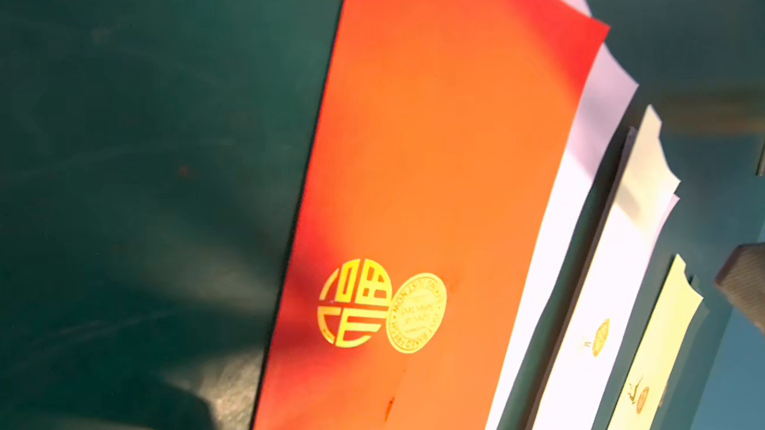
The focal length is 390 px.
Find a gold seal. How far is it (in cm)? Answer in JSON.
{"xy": [415, 313], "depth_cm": 13.0}
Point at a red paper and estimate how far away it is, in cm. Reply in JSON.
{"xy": [439, 156], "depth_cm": 12.1}
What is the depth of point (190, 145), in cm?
7.8
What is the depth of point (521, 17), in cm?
12.9
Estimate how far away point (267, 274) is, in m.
0.095
